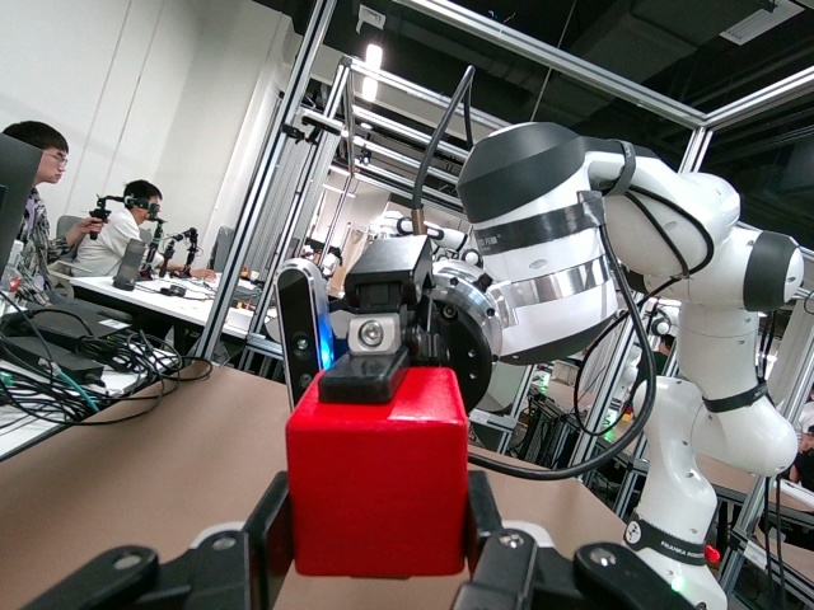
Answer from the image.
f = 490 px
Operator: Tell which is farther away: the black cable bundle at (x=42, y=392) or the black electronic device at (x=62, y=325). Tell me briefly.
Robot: That would be the black electronic device.
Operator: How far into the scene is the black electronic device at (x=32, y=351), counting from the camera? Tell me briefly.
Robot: 0.900m, roughly.
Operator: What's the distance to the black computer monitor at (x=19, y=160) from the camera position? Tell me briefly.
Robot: About 0.990m.
